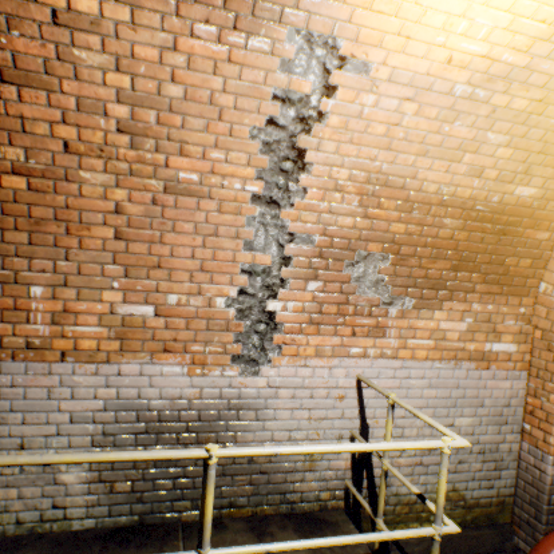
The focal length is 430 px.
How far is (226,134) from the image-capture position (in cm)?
289

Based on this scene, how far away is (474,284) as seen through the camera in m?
3.92

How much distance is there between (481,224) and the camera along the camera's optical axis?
3.69m

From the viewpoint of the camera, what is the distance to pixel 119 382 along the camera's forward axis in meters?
3.24

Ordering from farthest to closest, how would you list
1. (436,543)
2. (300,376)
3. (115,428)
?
(300,376), (115,428), (436,543)

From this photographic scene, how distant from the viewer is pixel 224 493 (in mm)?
3516

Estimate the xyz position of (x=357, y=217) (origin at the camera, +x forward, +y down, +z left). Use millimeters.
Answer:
(3426, -475, -650)

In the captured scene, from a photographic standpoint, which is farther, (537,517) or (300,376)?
(537,517)

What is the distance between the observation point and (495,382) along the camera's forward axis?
4139 mm

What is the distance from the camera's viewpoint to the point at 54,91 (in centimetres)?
257

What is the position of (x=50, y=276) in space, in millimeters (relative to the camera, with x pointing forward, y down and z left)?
(3031, -3, 1593)

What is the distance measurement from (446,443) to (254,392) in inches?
63.6

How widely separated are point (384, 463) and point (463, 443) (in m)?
0.94

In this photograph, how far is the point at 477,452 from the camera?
4148 mm

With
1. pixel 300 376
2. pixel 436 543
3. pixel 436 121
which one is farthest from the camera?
pixel 300 376

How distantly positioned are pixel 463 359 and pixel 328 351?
1382 mm

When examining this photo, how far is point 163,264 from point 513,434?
3773 mm

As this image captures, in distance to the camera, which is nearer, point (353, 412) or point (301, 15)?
point (301, 15)

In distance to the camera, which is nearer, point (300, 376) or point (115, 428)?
point (115, 428)

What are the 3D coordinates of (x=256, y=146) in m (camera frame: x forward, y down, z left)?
(2.98, -0.90, 0.14)

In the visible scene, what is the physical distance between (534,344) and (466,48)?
2890 mm

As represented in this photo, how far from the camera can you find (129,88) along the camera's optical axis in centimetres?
262

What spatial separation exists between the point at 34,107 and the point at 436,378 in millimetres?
3794
